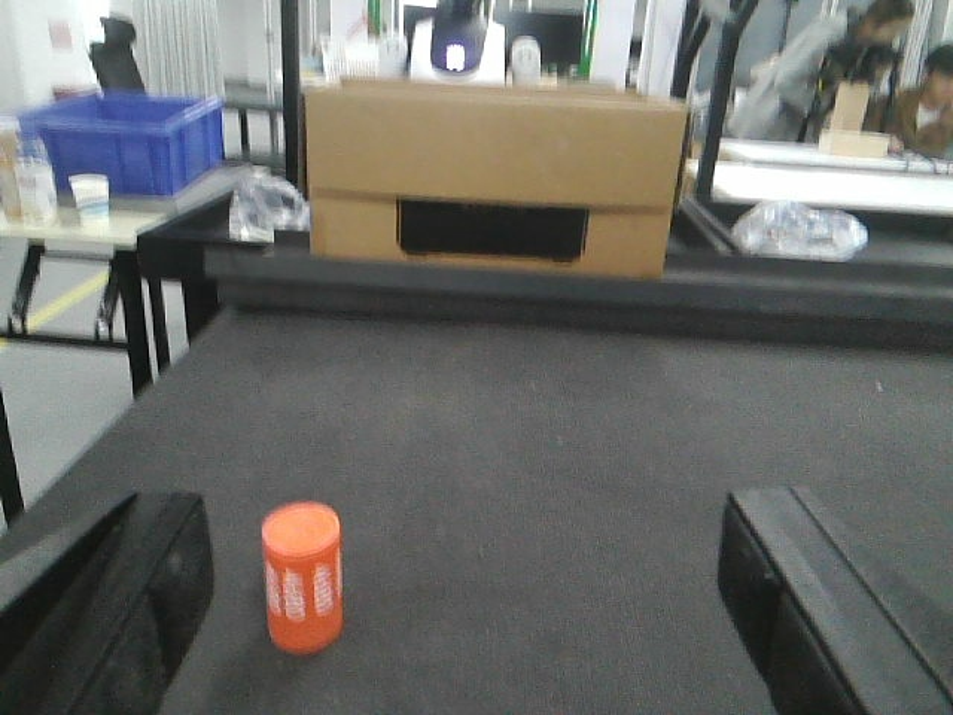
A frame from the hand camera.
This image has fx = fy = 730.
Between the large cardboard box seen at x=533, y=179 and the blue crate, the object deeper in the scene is the blue crate.
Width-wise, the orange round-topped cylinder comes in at 1.8in.
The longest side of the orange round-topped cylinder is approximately 3.6in.
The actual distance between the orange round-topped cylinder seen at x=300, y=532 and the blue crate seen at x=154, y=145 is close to 51.2in.
